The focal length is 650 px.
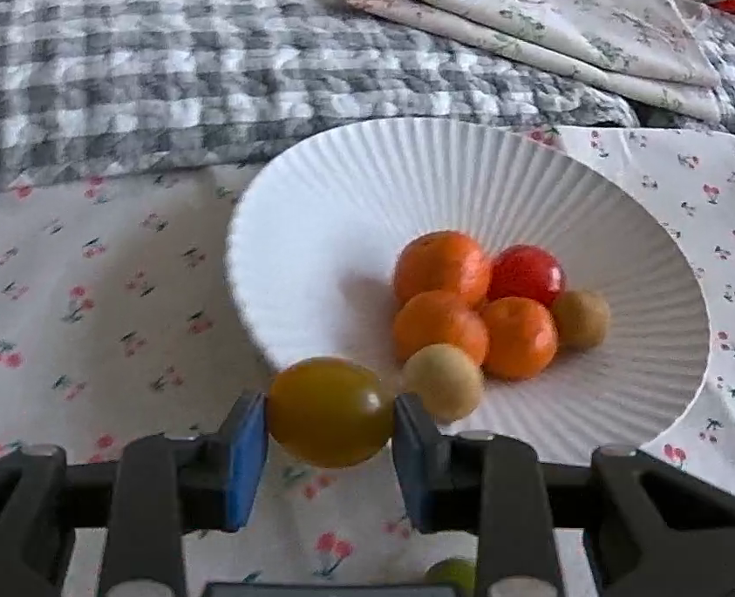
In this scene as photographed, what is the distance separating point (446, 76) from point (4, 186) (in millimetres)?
270

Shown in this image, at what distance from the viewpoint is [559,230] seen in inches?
12.73

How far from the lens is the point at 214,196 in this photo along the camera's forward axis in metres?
0.33

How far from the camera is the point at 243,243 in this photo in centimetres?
25.6

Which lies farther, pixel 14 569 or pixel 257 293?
pixel 257 293

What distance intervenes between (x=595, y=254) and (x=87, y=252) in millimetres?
248

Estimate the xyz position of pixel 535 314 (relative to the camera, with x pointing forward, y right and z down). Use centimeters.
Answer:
(25.7, 6.8, 0.7)

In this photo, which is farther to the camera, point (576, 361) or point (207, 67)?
point (207, 67)

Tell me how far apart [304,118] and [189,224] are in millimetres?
93

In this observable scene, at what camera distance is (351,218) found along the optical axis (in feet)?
1.00

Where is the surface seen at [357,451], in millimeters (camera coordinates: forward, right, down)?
(142, -2, 34)

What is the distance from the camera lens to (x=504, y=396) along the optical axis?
252 mm

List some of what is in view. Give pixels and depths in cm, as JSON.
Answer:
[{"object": "grey checked blanket", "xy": [34, 44], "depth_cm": 31.4}, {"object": "yellow-green tomato", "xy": [330, 411], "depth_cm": 14.1}, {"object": "red tomato", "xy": [525, 275], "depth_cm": 27.8}]

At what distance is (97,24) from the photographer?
333 mm

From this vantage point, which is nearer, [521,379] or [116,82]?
[521,379]

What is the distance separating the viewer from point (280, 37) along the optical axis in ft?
1.20

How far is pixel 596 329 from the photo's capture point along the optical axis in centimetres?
26.2

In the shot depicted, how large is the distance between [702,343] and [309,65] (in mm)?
261
